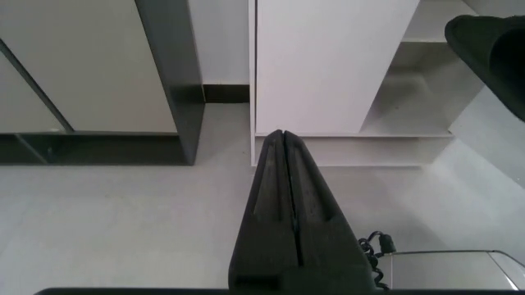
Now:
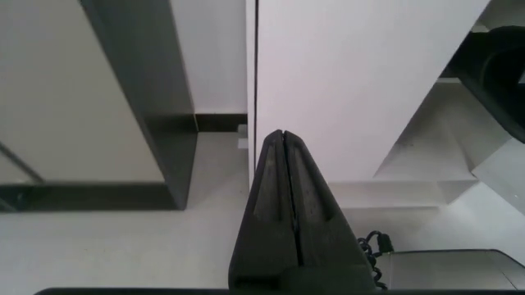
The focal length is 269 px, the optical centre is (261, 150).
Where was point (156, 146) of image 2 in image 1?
[172, 96]
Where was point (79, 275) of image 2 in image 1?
[103, 216]
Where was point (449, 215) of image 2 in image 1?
[433, 177]
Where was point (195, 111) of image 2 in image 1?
[203, 82]
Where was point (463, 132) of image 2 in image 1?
[441, 95]
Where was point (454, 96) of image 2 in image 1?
[434, 64]
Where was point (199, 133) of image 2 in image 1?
[206, 104]
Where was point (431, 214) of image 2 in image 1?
[414, 172]
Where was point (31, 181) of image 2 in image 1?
[64, 130]
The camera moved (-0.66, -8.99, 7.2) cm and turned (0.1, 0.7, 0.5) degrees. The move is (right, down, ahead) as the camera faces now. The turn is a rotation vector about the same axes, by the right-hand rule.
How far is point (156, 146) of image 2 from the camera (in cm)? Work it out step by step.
Same point in image 1: (172, 96)
Lens distortion: small
Without the rotation = (172, 96) rotated by (-0.1, -0.7, -0.5) degrees = (168, 97)
Parallax in y = 97 − 146 = -49 px
Pixels from centre = 97 − 150 = -53 px
Depth = (focal length × move down − pixels from centre × move ahead) ÷ parallax = (269 × (-8.99) − (-53) × 7.2) ÷ (-49) = (-2418.31 − (-381.6)) ÷ (-49) = -2036.71 ÷ (-49) = 41.6 cm
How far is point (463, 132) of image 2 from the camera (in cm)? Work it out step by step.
Same point in image 1: (441, 95)
Lens distortion: small
Without the rotation = (441, 95) rotated by (-0.1, -0.7, -0.5) degrees = (436, 94)
Parallax in y = 94 − 132 = -38 px
Pixels from centre = 94 − 150 = -56 px
Depth = (focal length × move down − pixels from centre × move ahead) ÷ parallax = (269 × (-8.99) − (-56) × 7.2) ÷ (-38) = (-2418.31 − (-403.2)) ÷ (-38) = -2015.11 ÷ (-38) = 53.0 cm
